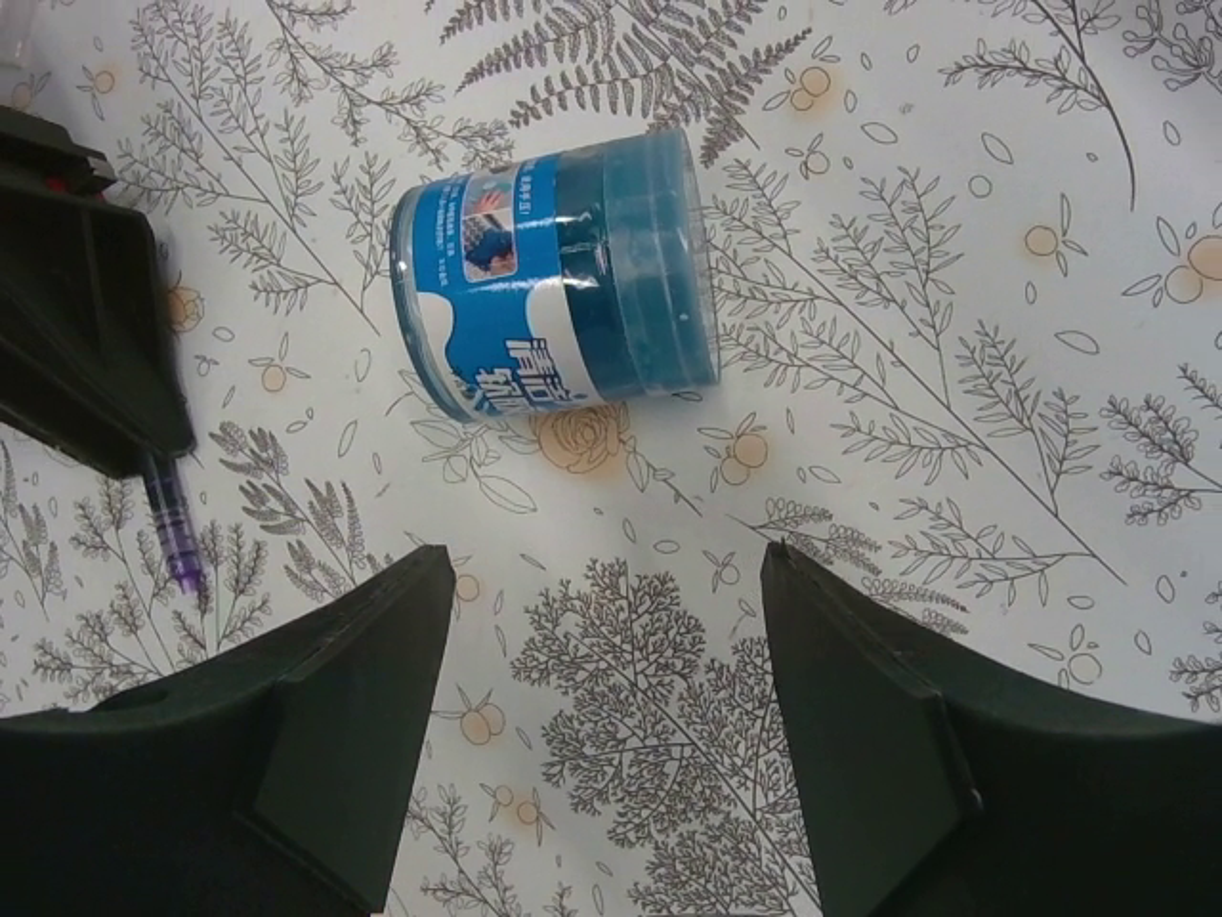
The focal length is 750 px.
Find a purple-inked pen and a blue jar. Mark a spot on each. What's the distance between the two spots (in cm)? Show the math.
Purple-inked pen: pixel (163, 486), depth ≈ 25.9 cm
Blue jar: pixel (548, 277), depth ≈ 16.7 cm
Offset in the image plane ≈ 15.0 cm
Depth offset = 25.9 - 16.7 = 9.2 cm
Straight-line distance = sqrt(offset in the image plane^2 + depth offset^2) = sqrt(15.0^2 + 9.2^2) = 17.6 cm
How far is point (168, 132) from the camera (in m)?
0.26
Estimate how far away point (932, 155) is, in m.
0.21
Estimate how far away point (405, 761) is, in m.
0.12
